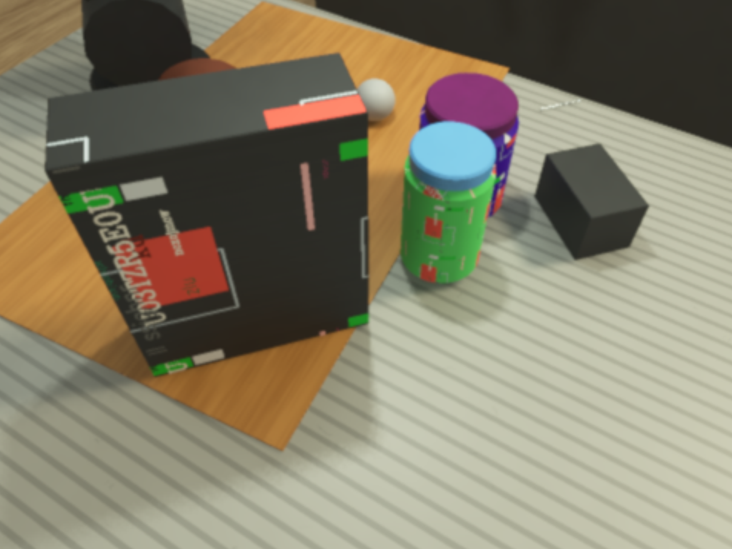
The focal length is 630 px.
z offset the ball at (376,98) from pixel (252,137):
0.297 meters
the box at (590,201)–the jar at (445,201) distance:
0.145 meters
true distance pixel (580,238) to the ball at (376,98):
0.247 meters
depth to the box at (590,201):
0.517 meters
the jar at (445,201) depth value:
0.450 meters
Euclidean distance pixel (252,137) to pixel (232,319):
0.161 meters
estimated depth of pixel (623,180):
0.532 meters
